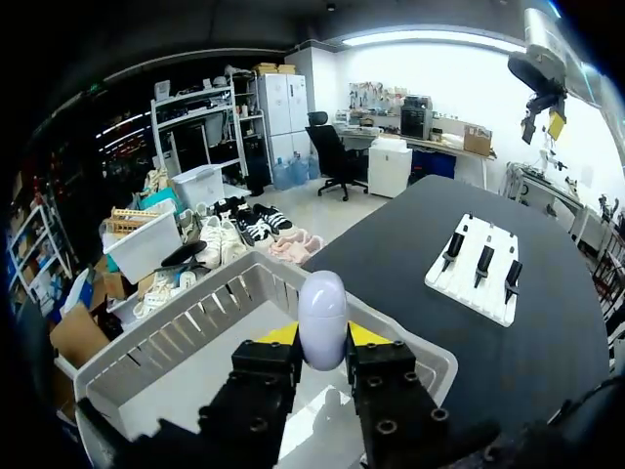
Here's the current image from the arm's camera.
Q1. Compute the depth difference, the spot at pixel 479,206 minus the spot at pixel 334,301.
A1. approximately 15.9 in

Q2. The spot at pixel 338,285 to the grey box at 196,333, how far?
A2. approximately 8.2 in

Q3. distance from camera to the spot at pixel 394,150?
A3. approximately 80.3 in

